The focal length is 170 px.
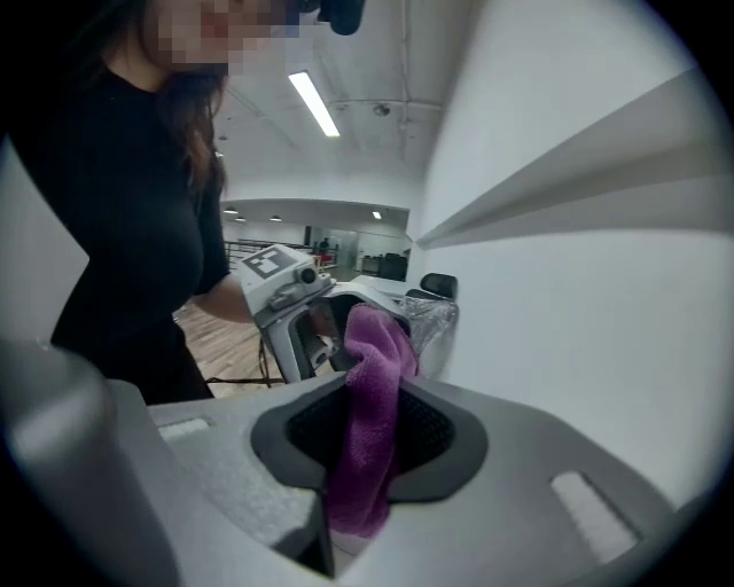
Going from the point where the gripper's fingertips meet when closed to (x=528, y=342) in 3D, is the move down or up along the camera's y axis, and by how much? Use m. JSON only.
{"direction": "down", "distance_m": 0.108}

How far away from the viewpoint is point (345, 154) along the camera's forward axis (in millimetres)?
2901

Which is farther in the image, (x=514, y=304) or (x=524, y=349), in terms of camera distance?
(x=514, y=304)

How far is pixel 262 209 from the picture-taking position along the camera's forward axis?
14.424 feet

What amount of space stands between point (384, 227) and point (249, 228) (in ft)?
15.178

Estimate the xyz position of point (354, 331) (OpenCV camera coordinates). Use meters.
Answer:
(-0.010, 0.026, 0.107)

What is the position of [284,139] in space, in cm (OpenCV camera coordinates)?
(-186.1, -324.6, 278.9)

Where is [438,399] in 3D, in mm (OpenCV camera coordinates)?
(30, 49, 68)

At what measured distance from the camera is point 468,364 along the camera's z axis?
2.593 feet

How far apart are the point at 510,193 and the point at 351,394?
68.4 cm

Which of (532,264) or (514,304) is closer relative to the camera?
(532,264)

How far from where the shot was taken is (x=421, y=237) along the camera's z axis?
2249 mm

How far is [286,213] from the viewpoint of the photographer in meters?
4.596

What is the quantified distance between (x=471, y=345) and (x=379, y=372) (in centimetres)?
90.6

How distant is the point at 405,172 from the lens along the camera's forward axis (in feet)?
9.474

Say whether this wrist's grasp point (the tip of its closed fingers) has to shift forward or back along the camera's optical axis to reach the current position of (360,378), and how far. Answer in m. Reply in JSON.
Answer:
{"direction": "back", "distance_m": 0.020}

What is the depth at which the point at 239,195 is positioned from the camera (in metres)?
3.241

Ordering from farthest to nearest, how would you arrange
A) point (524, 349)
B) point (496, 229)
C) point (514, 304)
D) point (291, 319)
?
1. point (496, 229)
2. point (514, 304)
3. point (524, 349)
4. point (291, 319)

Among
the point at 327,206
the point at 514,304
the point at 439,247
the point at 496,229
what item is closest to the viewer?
the point at 514,304

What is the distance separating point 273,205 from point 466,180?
5.303 metres

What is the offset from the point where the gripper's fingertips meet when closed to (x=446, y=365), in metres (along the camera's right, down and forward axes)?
(0.518, 0.459, 0.969)

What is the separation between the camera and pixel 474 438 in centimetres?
4.7

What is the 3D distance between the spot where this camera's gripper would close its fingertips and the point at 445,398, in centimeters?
5.6

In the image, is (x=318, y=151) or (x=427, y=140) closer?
(x=427, y=140)

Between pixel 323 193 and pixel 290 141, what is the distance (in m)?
1.430

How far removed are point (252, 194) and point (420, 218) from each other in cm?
371.5

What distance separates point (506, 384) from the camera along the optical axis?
0.472 metres
